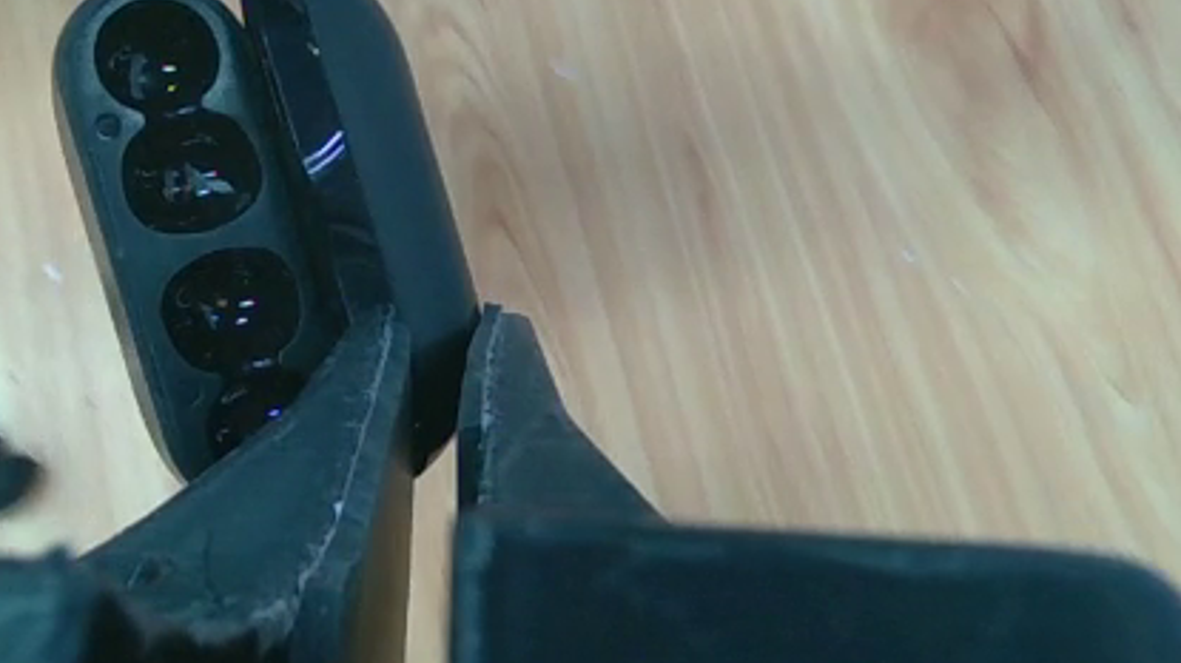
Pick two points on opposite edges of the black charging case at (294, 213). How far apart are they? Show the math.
Real span: about 4.0 cm
Opposite edges: (102, 270), (440, 171)
Span in pixels = sqrt((440 - 102)^2 + (270 - 171)^2) = 352 px
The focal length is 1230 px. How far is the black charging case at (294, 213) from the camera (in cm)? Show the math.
Distance from the camera = focal length * real span / span in pixels = 1230 * 4.0 / 352 = 14.0 cm
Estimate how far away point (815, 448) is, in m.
0.372
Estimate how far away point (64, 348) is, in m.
0.372
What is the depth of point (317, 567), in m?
0.073
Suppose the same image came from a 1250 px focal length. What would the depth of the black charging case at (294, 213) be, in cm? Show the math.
Distance from the camera = focal length * real span / span in pixels = 1250 * 4.0 / 352 = 14.2 cm
